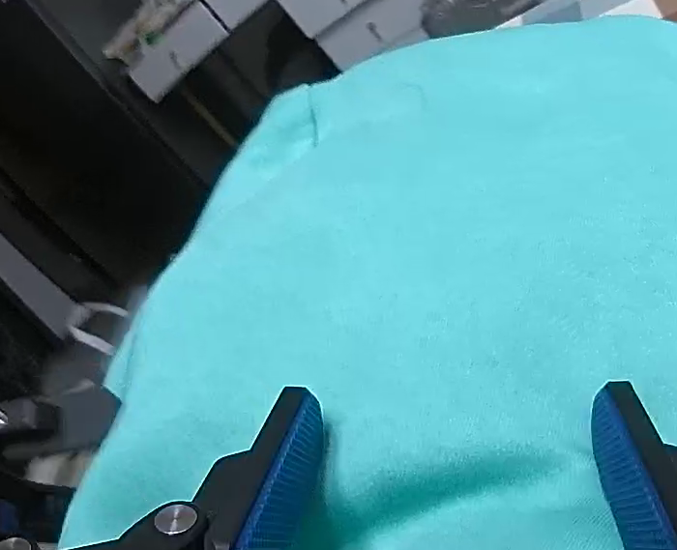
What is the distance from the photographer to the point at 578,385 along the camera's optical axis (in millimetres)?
116

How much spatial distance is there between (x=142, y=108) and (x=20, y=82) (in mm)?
493

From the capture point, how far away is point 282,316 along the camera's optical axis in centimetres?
16.4

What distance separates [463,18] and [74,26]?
4.142 feet

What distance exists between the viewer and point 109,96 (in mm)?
1747

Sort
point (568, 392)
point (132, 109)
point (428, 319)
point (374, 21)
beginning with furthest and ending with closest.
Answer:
point (132, 109) → point (374, 21) → point (428, 319) → point (568, 392)

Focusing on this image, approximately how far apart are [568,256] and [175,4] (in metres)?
1.70

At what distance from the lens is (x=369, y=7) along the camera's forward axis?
56.27 inches

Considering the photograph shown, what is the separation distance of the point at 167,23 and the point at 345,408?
168.8 cm

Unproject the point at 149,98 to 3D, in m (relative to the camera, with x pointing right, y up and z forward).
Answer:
(-0.626, 0.551, 1.814)

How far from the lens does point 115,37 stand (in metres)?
1.79

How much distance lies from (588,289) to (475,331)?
1.10 inches

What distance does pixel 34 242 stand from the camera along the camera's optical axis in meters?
2.37

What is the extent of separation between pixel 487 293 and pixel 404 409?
35 mm

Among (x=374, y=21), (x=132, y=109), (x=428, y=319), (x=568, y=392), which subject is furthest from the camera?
(x=132, y=109)

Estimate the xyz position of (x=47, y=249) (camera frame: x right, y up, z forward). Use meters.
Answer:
(-1.269, 0.092, 2.387)

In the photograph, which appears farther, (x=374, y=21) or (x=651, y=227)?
(x=374, y=21)

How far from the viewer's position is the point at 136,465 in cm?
14.4

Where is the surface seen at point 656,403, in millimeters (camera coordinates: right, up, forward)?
(62, -27, 106)

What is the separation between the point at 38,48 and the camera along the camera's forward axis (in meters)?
1.67

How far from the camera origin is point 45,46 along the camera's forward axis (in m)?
1.66

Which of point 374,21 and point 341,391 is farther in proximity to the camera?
point 374,21

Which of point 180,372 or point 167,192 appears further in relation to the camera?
point 167,192
